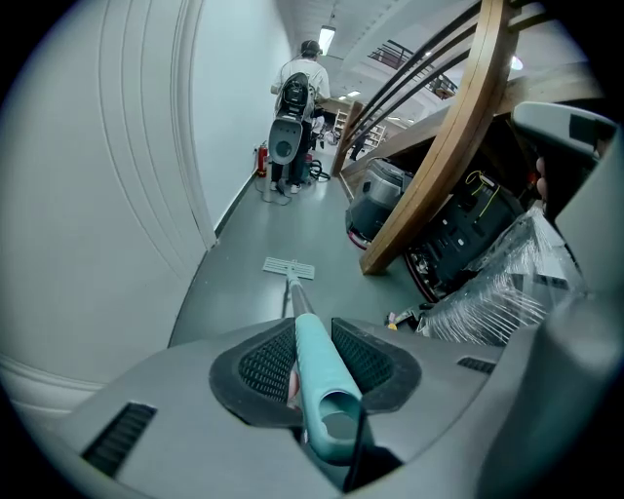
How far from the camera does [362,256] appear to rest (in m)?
1.408

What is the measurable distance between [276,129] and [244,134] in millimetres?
366

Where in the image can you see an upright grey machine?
(284, 142)

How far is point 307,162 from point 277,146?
76.0 centimetres

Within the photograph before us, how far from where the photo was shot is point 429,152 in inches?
25.53

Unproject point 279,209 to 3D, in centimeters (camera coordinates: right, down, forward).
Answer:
(-40.1, -49.5, 178.6)

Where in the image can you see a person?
(307, 70)

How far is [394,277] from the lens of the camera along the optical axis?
1394mm

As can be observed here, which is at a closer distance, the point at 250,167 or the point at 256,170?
the point at 250,167

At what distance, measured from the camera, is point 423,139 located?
84.8cm

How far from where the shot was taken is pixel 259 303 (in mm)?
979

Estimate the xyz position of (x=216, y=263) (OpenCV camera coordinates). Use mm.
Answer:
(-786, 126, 1102)

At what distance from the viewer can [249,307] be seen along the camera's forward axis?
0.943 m

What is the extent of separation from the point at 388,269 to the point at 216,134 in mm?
1979

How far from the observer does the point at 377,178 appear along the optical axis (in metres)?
1.165

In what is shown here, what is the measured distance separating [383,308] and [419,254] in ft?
2.656

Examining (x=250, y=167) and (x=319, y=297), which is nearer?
(x=319, y=297)

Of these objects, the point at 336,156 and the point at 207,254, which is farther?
the point at 336,156

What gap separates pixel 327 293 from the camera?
1.147m
